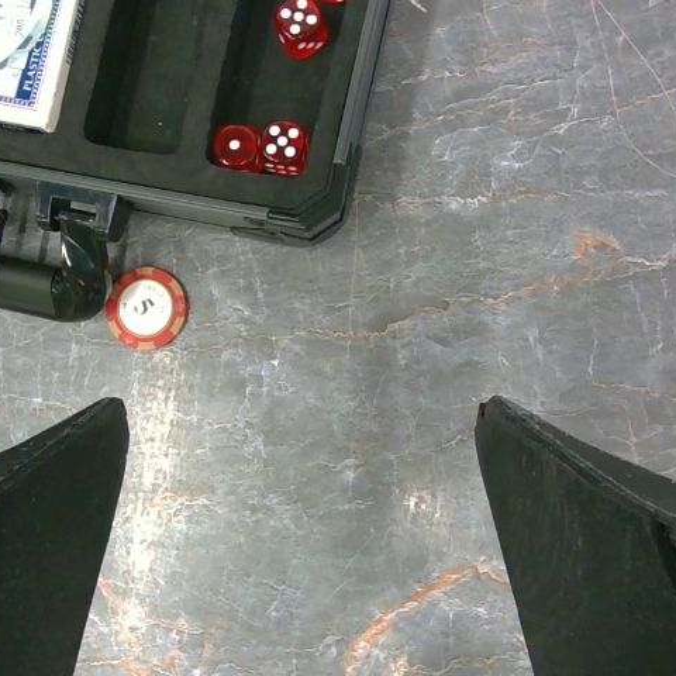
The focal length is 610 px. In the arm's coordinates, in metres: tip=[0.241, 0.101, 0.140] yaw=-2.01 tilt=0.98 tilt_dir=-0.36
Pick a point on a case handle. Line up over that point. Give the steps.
Case handle: at (54, 292)
Where the gripper would land: (337, 400)
Gap right in the image ≈ -0.127 m
Gap up in the image ≈ 0.049 m
Image right, in the arm's axes = (cos(yaw), sin(yaw)) = (cos(-2.01), sin(-2.01)) = (-0.425, -0.905)
Image up, in the arm's axes = (-sin(yaw), cos(yaw)) = (0.905, -0.425)
Move = gap right × image right + gap up × image up = -0.127 × (-0.425, -0.905) + 0.049 × (0.905, -0.425) = (0.098, 0.094) m
Goal = tip + move = (0.241, 0.101) + (0.098, 0.094) = (0.339, 0.195) m
Distance to move = √(0.098² + 0.094²) = 0.136 m
Lined up before the move (within 0.02 m)? 0.136 ≥ 0.02, so no
